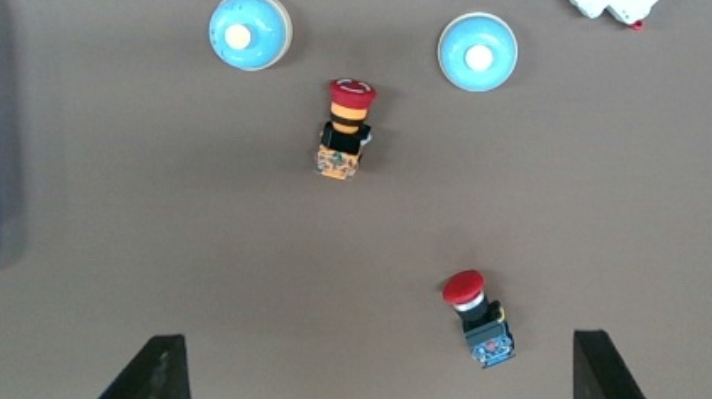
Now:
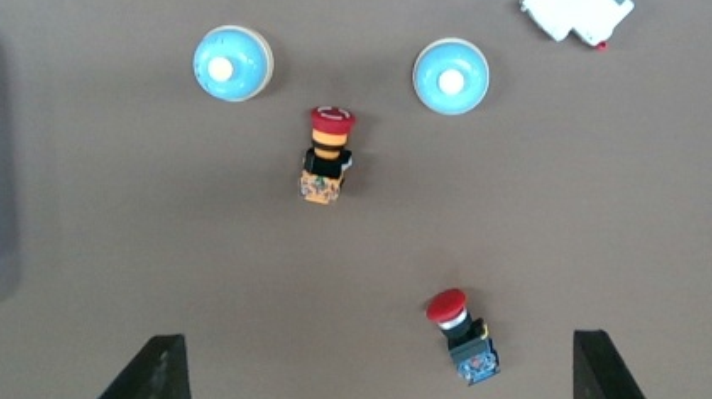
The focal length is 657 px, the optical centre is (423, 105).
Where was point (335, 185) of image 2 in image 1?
[353, 160]
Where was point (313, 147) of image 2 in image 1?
[331, 121]
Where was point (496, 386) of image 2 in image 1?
[510, 369]
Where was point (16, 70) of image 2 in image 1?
[23, 30]
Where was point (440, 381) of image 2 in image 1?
[454, 363]
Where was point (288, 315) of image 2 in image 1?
[299, 291]
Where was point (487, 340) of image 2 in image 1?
[504, 324]
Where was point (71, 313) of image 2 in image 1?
[77, 282]
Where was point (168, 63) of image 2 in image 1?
[182, 28]
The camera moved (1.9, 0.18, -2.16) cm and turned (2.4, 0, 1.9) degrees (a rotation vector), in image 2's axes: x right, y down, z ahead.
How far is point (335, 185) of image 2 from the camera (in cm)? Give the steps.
Match in image 1: (353, 160)
Lens distortion: small
Without the rotation = (353, 160) rotated by (-2.4, 0, -1.9) degrees = (355, 190)
Shift in x = 355 - 335 = 20 px
Pixels from centre = 355 - 423 = -68 px
Depth = (focal length × move right - pixels from centre × move ahead) / shift = (657 × 1.9 - (-68) × (-2.16)) / 20 = (1248.3 - 146.88) / 20 = 1101.42 / 20 = 55.1 cm
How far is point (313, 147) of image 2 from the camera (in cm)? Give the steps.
Match in image 1: (331, 121)
Lens distortion: small
Without the rotation = (331, 121) rotated by (-2.4, 0, -1.9) degrees = (332, 152)
Shift in x = 332 - 313 = 19 px
Pixels from centre = 332 - 423 = -91 px
Depth = (focal length × move right - pixels from centre × move ahead) / shift = (657 × 1.9 - (-91) × (-2.16)) / 19 = (1248.3 - 196.56) / 19 = 1051.74 / 19 = 55.4 cm
